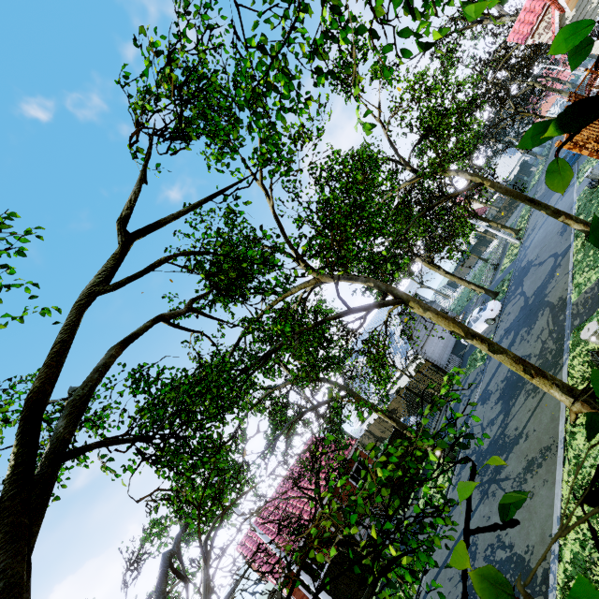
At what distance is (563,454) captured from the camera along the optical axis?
890cm

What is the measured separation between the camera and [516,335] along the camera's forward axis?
1778 cm

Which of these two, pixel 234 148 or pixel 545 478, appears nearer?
pixel 234 148

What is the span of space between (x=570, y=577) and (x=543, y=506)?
2.10m

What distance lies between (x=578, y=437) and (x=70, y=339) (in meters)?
12.5

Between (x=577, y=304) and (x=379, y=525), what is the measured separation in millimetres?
15027

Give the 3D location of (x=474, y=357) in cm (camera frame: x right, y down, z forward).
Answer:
(1295, 425, 2209)

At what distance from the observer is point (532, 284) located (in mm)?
20438

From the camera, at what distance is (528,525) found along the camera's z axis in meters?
8.59

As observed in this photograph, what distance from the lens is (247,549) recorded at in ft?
71.8

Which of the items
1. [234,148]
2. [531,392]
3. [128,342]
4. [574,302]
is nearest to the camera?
[128,342]

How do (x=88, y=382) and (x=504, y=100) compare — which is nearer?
(x=88, y=382)

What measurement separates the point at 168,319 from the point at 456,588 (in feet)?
41.1

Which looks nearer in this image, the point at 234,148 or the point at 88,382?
the point at 88,382

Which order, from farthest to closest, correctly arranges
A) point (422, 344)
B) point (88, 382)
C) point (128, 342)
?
point (422, 344) → point (128, 342) → point (88, 382)

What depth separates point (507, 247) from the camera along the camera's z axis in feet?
119

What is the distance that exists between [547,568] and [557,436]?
3.90 m

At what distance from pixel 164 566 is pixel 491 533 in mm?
10117

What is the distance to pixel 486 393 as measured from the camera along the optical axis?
16875 mm

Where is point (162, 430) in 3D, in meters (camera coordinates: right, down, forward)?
(-2.86, 2.73, 6.26)

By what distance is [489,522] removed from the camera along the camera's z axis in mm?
10180

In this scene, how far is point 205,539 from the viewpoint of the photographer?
4297mm

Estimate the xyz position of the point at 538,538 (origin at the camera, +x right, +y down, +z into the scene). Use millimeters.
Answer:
(6406, 6406, 8023)
